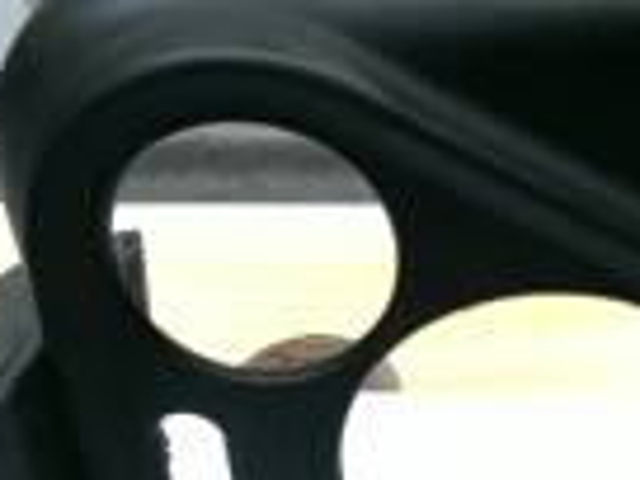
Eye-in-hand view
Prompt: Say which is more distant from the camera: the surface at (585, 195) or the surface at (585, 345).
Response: the surface at (585, 345)

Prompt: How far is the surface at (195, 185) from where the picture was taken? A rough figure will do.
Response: 1.38m

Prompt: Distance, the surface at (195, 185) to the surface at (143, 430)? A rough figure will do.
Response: 1.31m

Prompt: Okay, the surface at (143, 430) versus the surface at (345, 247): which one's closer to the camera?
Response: the surface at (143, 430)

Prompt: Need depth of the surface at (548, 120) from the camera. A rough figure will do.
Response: 0.06m

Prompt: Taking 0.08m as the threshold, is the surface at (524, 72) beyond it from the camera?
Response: no

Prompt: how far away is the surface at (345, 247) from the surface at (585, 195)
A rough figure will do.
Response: 0.26m

